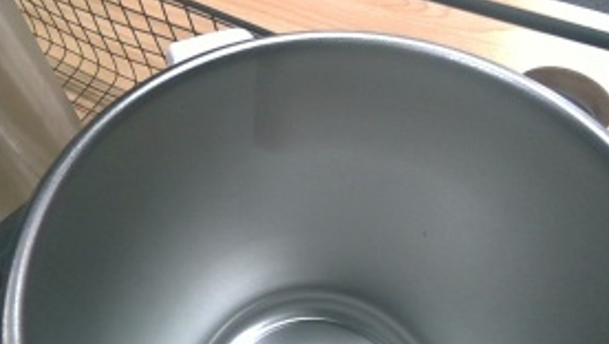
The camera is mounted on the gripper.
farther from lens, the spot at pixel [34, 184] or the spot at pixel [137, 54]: the spot at pixel [137, 54]
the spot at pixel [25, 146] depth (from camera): 18.5cm
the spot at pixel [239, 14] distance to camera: 30.6cm
